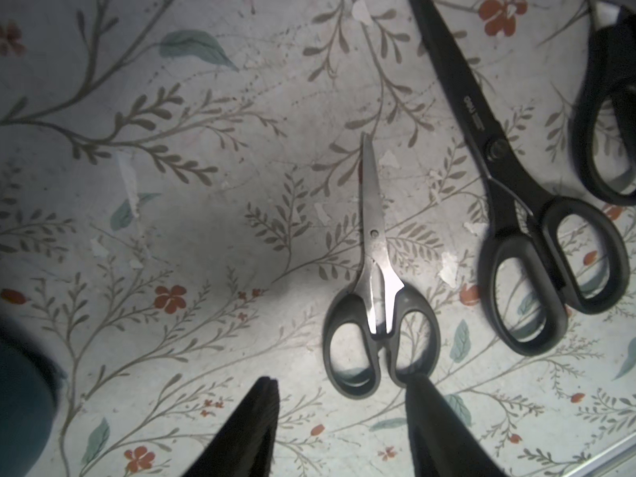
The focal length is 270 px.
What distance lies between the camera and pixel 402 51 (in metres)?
0.103

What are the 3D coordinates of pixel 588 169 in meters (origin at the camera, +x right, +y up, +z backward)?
(0.119, 0.029, -0.107)

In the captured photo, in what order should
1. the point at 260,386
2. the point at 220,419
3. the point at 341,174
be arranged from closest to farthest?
the point at 260,386 < the point at 341,174 < the point at 220,419

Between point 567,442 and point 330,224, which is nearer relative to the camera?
point 330,224

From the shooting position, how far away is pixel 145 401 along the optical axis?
13.7 centimetres

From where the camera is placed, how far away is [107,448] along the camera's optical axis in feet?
0.469

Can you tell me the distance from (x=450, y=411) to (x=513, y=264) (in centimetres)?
8.9

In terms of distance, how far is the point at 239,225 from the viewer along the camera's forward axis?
0.387ft

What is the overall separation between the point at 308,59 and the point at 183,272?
3.84 inches

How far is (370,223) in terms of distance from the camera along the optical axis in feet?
0.384

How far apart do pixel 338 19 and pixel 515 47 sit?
7.4 centimetres

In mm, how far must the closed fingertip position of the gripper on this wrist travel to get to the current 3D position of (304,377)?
48

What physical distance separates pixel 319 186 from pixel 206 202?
4.8 centimetres

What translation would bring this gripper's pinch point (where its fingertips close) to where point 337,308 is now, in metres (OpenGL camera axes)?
(0.002, 0.019, -0.032)

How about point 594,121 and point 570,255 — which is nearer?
point 594,121

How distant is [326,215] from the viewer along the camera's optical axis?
118 mm

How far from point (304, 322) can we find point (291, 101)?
0.302 ft

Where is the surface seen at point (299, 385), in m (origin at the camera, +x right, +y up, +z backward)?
(-0.009, -0.071, -0.139)

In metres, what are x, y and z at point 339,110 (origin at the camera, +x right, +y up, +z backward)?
(0.009, 0.049, -0.108)

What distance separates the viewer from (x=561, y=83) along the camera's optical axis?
107mm

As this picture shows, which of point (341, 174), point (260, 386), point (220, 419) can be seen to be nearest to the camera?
point (260, 386)

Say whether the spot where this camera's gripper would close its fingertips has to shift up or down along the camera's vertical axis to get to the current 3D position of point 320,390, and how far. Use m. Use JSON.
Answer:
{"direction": "down", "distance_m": 0.024}

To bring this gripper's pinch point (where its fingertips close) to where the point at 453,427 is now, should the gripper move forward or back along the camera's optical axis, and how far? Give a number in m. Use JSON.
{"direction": "back", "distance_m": 0.029}

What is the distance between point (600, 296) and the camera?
4.92 inches

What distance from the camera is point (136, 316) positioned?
0.126 meters

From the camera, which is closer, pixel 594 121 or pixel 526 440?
pixel 594 121

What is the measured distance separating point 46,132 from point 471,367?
0.215 metres
